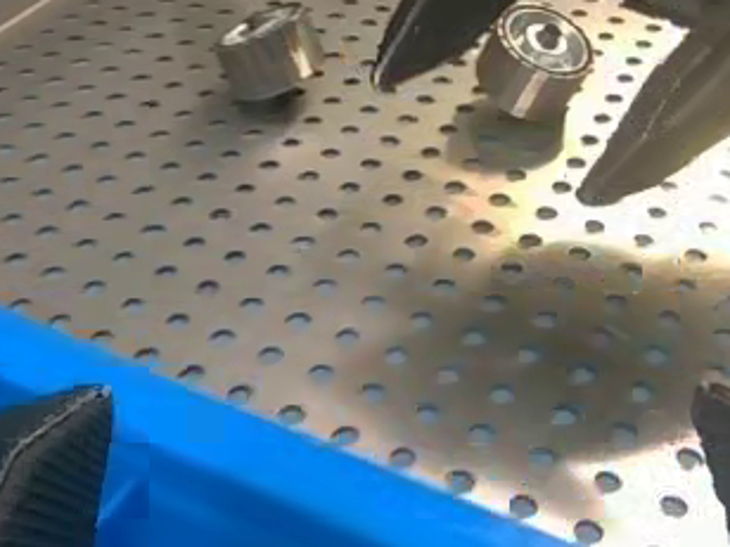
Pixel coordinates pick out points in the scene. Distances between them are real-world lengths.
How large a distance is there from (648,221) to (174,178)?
0.152m

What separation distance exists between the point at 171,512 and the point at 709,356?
0.508 ft

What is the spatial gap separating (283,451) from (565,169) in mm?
195

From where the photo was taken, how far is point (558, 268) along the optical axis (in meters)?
0.274

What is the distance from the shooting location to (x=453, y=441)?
224mm

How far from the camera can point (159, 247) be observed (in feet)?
0.926

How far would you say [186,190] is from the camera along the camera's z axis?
30.5 cm

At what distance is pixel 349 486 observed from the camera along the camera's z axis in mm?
140

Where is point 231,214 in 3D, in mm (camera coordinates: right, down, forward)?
(-43, -18, 296)

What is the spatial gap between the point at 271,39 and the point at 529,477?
18.4 cm

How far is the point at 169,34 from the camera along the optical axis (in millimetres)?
391

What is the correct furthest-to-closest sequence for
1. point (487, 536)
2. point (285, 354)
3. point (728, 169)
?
point (728, 169)
point (285, 354)
point (487, 536)

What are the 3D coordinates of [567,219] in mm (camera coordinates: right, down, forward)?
(62, -16, 292)

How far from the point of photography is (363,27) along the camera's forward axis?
391 mm

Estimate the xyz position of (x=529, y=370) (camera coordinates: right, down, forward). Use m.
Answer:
(0.042, 0.026, 0.243)

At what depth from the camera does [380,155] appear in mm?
319

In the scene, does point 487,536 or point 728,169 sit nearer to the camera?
point 487,536

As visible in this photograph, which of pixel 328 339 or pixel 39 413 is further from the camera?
pixel 328 339

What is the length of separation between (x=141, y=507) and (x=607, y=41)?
0.971 ft

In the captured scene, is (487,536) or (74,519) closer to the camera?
(74,519)

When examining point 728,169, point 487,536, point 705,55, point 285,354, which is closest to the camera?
point 487,536

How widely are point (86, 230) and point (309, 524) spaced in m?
0.177

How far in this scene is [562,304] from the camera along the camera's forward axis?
0.859ft
